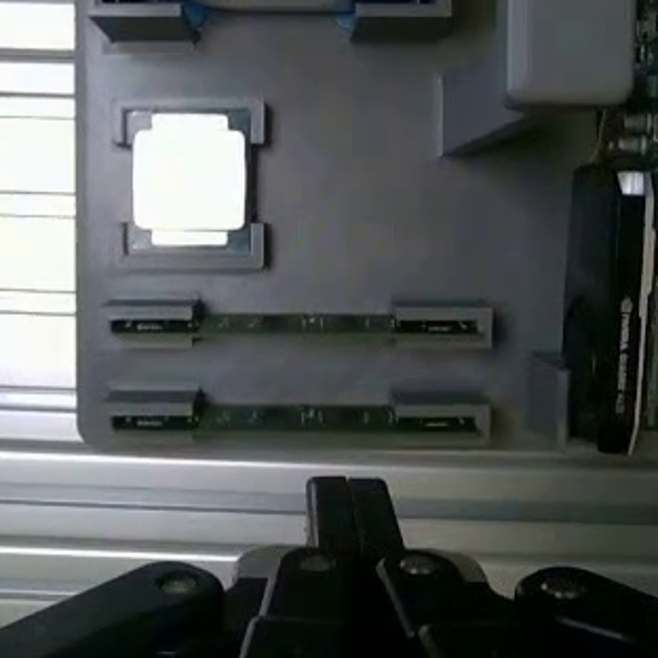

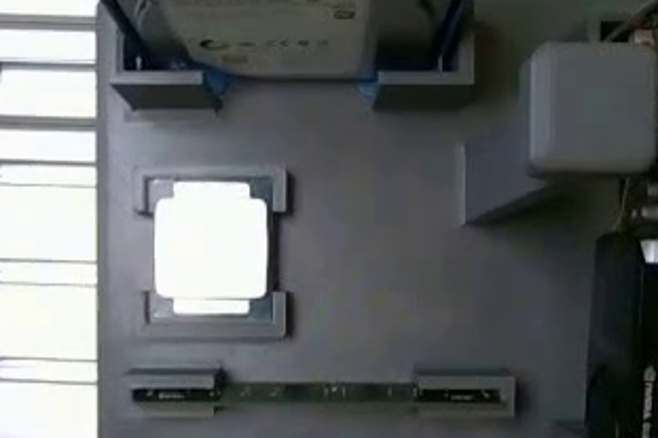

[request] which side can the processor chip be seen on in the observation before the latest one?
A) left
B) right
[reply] A
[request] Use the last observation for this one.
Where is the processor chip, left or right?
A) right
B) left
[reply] B
